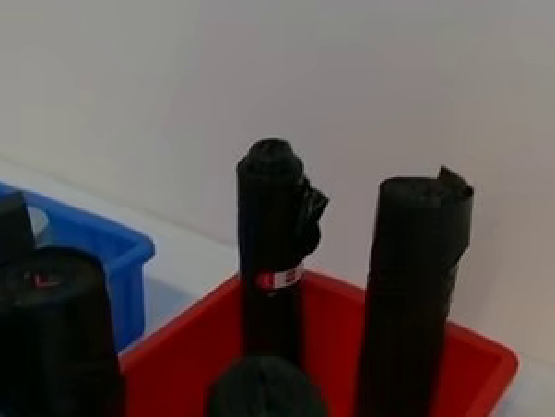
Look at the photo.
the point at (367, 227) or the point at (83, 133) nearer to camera the point at (367, 227)
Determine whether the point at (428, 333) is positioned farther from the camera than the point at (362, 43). no
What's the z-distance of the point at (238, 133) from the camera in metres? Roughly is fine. 0.58 meters
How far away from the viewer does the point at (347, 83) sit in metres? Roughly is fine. 0.51 meters
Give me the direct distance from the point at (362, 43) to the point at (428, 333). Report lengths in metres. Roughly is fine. 0.21 meters
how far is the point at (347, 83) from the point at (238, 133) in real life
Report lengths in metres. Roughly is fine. 0.11 meters
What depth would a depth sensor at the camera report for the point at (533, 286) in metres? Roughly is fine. 0.48 meters
